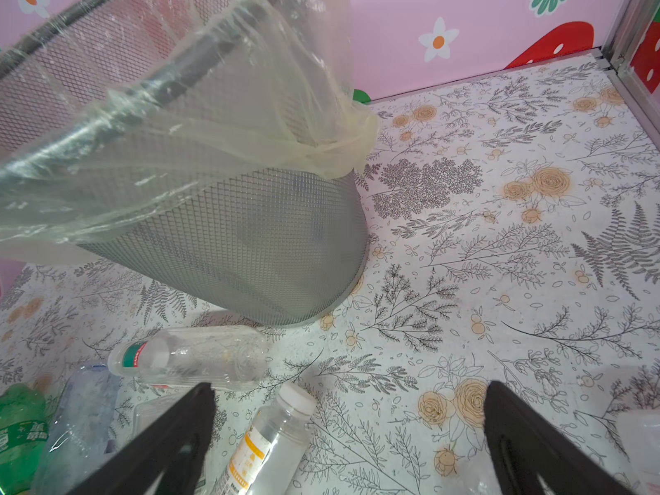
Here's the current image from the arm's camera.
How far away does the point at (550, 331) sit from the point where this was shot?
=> 26.3 cm
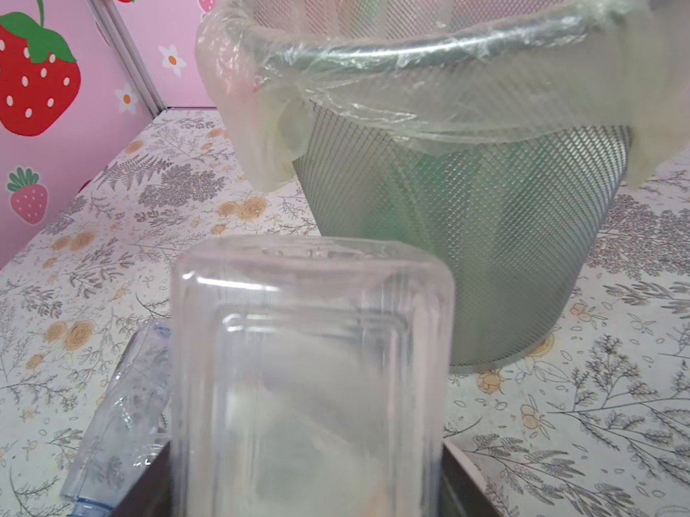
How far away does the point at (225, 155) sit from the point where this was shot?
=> 66.4 cm
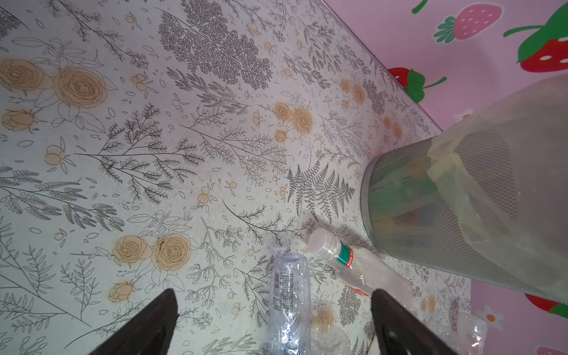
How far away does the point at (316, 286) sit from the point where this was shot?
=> 31.9 cm
